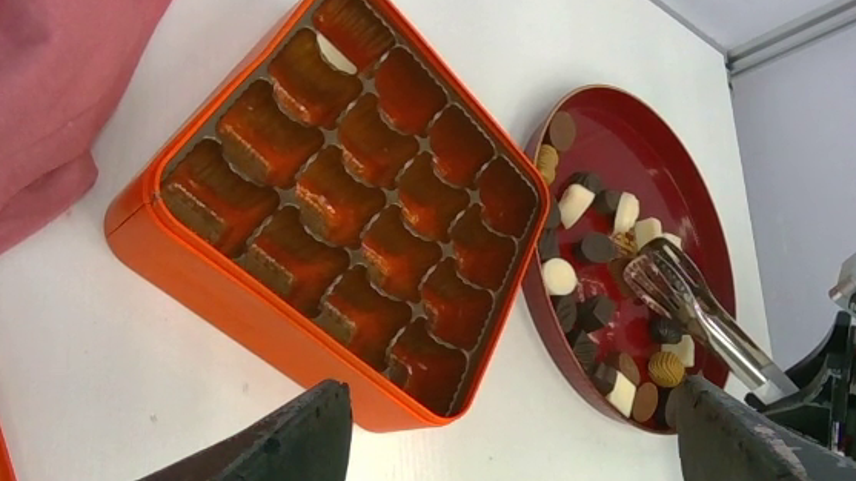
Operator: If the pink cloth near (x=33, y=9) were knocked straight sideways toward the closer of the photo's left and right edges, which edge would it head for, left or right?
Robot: left
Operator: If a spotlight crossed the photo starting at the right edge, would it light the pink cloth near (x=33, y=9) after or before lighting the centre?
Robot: after
